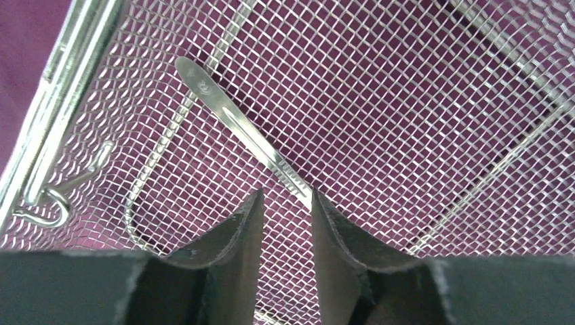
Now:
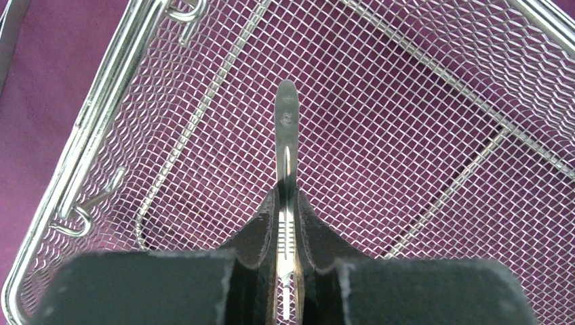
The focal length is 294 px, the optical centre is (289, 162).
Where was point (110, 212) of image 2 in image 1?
[94, 196]
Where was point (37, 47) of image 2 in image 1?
out of view
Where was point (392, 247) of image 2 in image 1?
[419, 239]
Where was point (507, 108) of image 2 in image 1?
[566, 83]
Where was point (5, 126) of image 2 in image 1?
out of view
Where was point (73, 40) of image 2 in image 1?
out of view
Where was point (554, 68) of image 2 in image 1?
out of view
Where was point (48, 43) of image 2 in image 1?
out of view
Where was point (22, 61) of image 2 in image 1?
out of view
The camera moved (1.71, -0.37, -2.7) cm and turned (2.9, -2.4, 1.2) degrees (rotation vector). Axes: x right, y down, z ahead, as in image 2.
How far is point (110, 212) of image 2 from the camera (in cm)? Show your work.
Same point in image 1: (94, 196)
Lens distortion: small
Corrected for the turn = (94, 196) rotated by (-2.9, 2.4, -1.2) degrees = (111, 214)
Disparity in y = 214 − 212 = 2 px, too small to triangulate
Depth ≈ 19.7 cm
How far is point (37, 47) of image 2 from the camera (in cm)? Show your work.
Same point in image 1: out of view, so can't triangulate
Depth ≈ 17.3 cm
